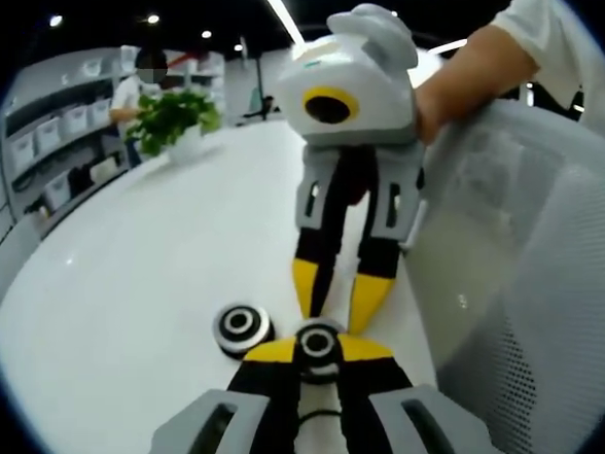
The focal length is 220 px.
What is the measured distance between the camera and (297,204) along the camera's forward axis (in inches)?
6.27

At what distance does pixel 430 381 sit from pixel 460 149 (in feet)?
0.760

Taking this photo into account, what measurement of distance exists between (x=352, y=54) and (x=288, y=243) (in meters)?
0.194

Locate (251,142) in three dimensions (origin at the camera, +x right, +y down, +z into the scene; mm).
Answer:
(-212, -350, 843)

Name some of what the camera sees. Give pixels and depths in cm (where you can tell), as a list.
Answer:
- small metal wheel (318, 345): 11.9 cm
- loose black rubber ring (320, 443)
- mesh chair (530, 293)

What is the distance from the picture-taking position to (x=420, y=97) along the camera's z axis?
6.27 inches

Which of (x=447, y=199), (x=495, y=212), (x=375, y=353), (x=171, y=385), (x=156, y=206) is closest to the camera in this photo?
(x=375, y=353)

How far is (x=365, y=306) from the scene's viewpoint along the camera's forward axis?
0.397 ft

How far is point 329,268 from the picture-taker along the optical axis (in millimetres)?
153

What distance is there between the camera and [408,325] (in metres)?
0.138

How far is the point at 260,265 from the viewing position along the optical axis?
0.698 feet

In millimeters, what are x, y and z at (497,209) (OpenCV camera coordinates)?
(174, -19, 138)

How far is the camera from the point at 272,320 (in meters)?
0.157

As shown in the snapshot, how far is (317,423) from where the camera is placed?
88mm

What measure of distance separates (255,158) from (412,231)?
21.63 inches

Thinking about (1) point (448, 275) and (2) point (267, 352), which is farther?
(1) point (448, 275)

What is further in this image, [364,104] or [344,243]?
[344,243]

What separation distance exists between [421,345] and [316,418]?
88 millimetres
